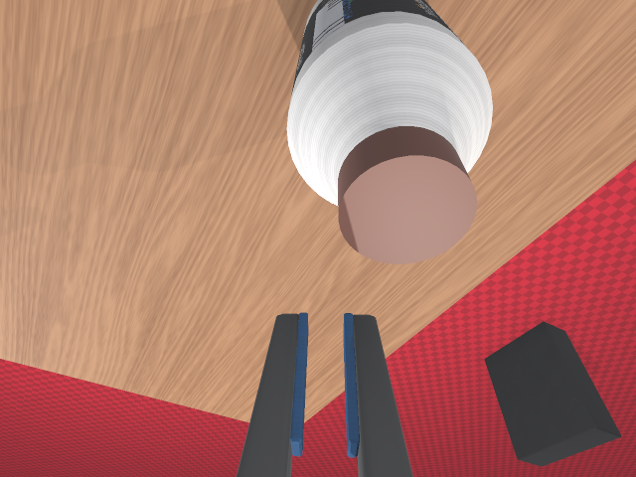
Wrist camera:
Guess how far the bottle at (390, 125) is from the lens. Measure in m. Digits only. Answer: 0.089
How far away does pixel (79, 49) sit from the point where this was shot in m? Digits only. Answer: 0.186
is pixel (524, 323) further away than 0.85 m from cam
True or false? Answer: True.
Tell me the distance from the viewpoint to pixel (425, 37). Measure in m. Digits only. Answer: 0.095
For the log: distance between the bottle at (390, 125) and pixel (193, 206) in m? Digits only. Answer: 0.183
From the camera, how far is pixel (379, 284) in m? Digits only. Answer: 0.289
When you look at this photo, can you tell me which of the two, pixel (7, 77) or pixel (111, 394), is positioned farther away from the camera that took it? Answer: pixel (111, 394)
